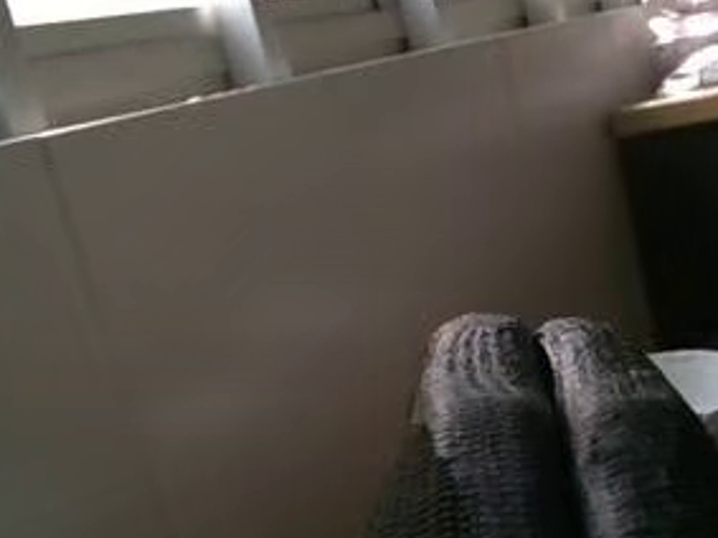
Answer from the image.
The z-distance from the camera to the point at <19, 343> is 39.5 centimeters.
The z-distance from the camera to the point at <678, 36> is 88.5 centimeters.
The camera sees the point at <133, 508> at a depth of 42.7 centimeters.
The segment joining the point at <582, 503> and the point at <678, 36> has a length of 88.8 centimeters.
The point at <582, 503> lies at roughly 6.8 centimeters from the camera.
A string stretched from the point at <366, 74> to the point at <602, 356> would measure 51.9 centimeters.
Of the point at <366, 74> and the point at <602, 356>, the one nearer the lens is the point at <602, 356>.
